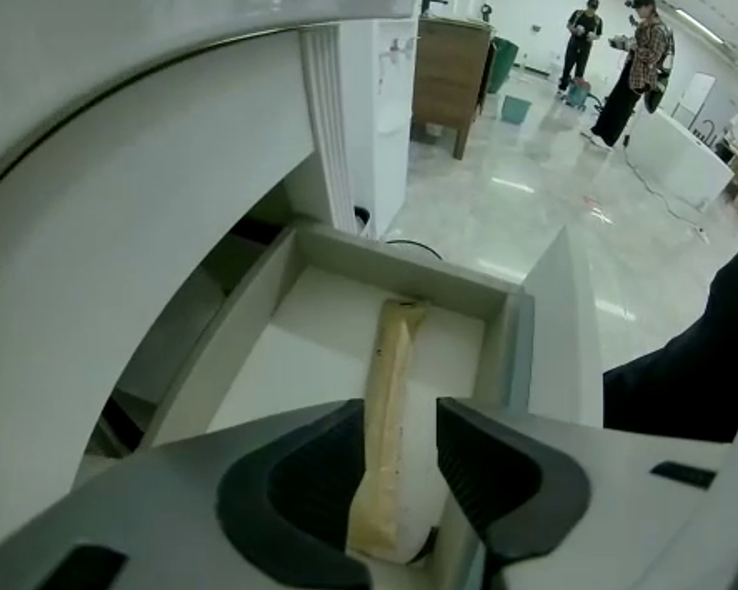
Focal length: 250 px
I need to know which of pixel <493, 349> and the drawer located at <272, 335> is farther from the camera.
drawer located at <272, 335>
Is pixel <362, 215> more than 200 cm from where the picture was taken? (Y/N)
N
In the actual world, the tan packet located at <387, 370> is how far from the drawer located at <272, 335> in centimeters?
12.0
What is the depth value of the tan packet located at <387, 370> in centimeters?
21.5
Who is nearer to the camera, pixel <257, 290> or pixel <254, 167>?
pixel <254, 167>
From pixel <493, 349>, how far is pixel <254, 167> in centimeters?
22.9
please estimate depth for pixel <247, 309>
[centimeters]
21.7
